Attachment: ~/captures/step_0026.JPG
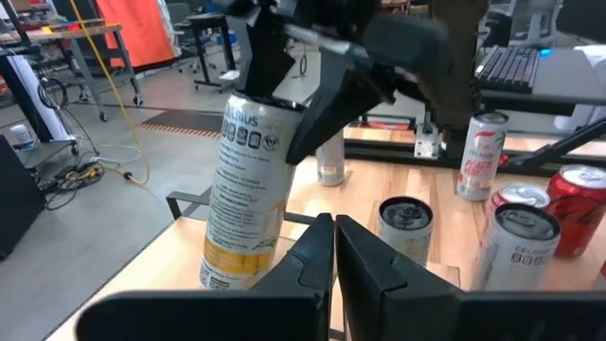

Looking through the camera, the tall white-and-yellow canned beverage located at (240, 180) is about 0.7 ft away.
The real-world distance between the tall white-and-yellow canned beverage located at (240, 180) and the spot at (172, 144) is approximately 9.8 ft.
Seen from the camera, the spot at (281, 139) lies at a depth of 0.6 ft.
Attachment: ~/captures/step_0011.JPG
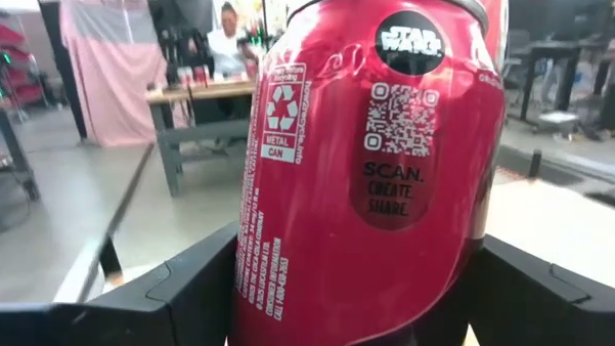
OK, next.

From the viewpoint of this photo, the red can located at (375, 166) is 0.2 ft away.
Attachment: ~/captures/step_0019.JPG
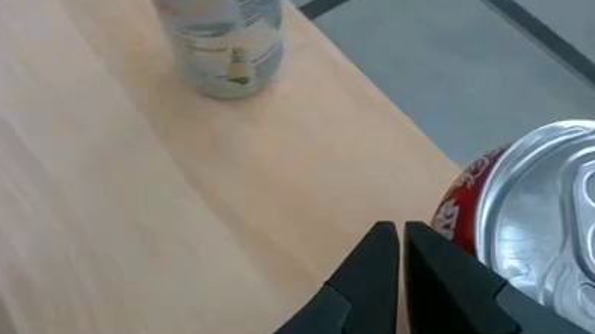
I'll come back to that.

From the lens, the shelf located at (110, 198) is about 0.8 ft away.
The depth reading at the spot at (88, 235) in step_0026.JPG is 6.2 ft.
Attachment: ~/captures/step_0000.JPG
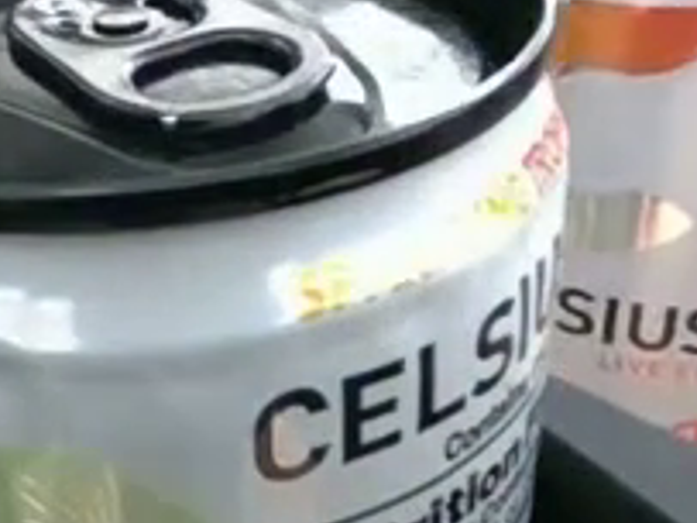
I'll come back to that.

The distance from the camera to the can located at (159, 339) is 0.2 ft.
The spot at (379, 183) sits 0.2 ft from the camera.
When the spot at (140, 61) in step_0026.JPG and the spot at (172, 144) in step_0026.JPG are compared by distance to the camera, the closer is the spot at (172, 144) in step_0026.JPG.
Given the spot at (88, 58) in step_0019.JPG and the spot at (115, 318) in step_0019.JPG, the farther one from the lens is the spot at (88, 58) in step_0019.JPG.
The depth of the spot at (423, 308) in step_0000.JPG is 0.2 ft.
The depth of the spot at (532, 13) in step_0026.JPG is 9.1 ft.
